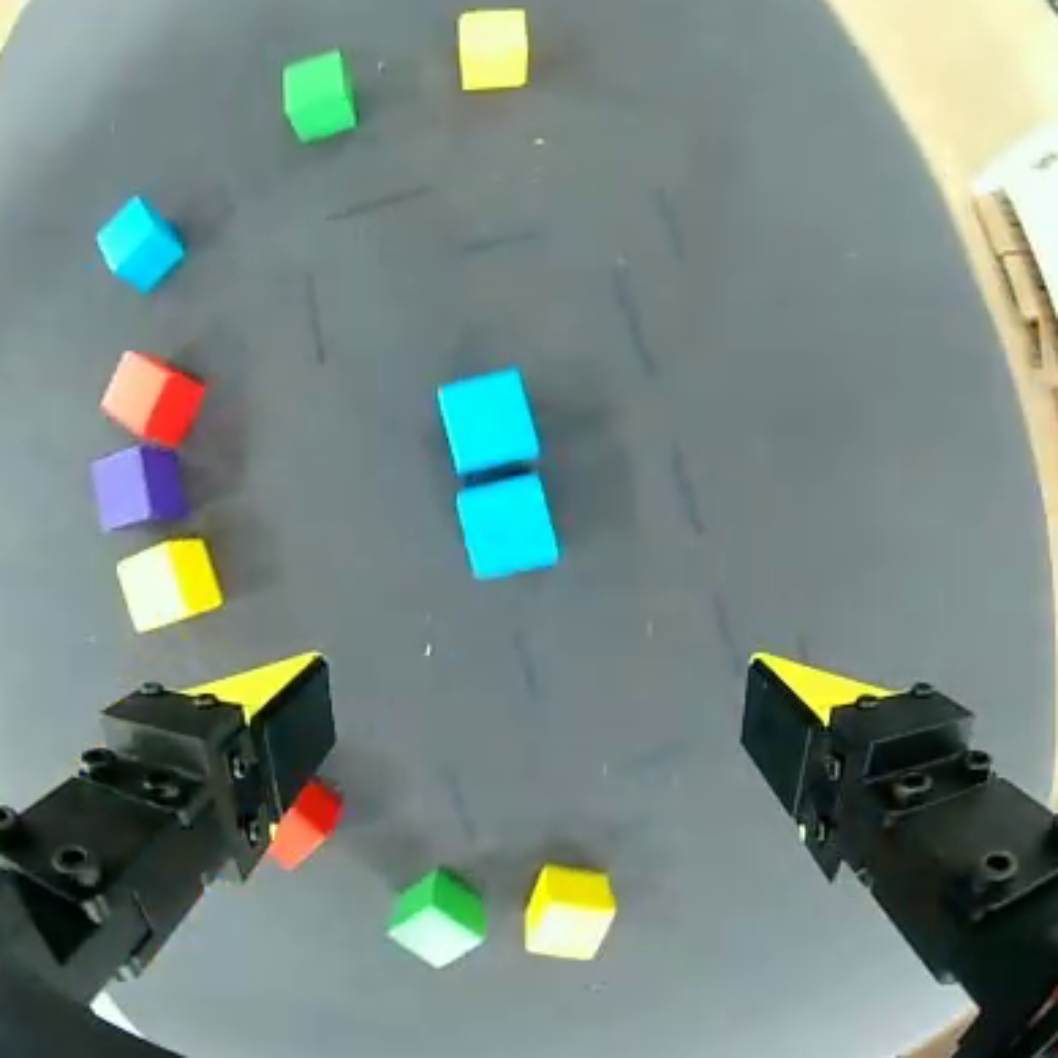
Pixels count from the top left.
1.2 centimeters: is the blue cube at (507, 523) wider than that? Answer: Yes.
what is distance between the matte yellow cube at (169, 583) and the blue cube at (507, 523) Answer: Estimated: 13.7 centimeters.
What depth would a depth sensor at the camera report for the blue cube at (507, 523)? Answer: The blue cube at (507, 523) sits about 19.6 centimeters away.
